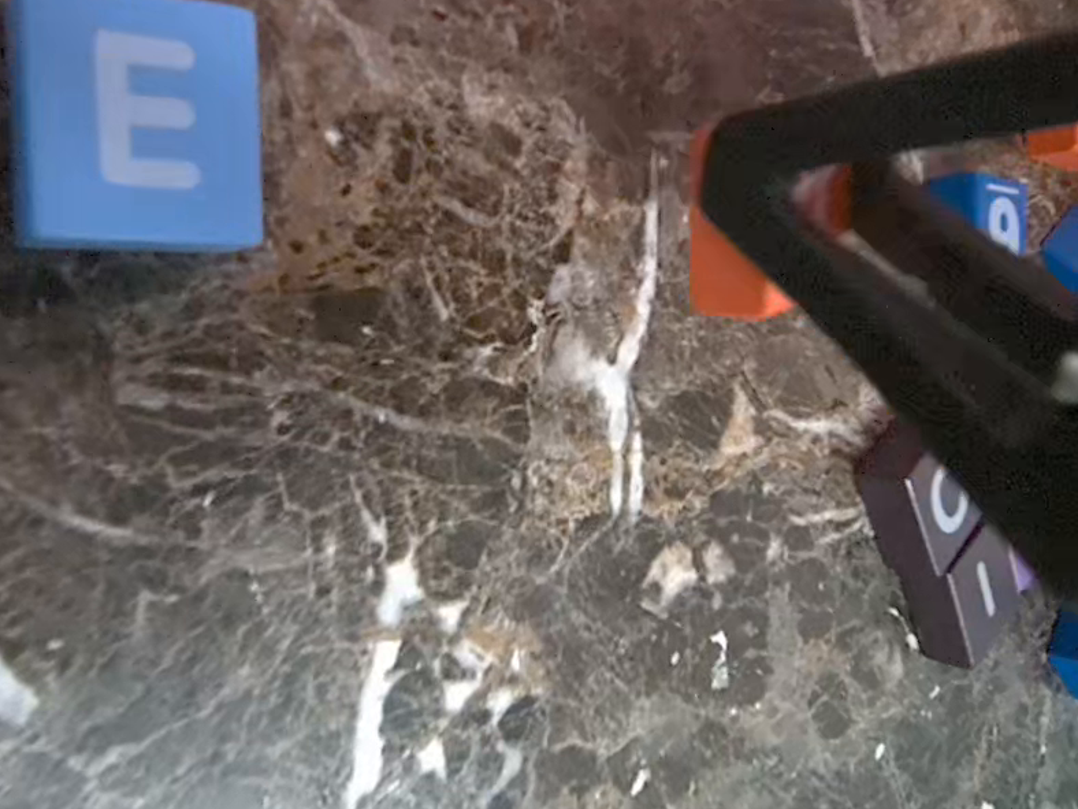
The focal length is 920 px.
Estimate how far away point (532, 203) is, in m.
0.173
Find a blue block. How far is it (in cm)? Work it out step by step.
Position in the image: (129, 65)
Edge pixels: (13, 113), (259, 107)
Span in pixels = sqrt((259 - 13)**2 + (113 - 107)**2) = 246 px
True span ~ 3.0 cm
Distance = focal length * true span / span in pixels = 920 * 3.0 / 246 = 11.2 cm
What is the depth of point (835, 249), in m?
0.135
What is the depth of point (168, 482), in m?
0.134
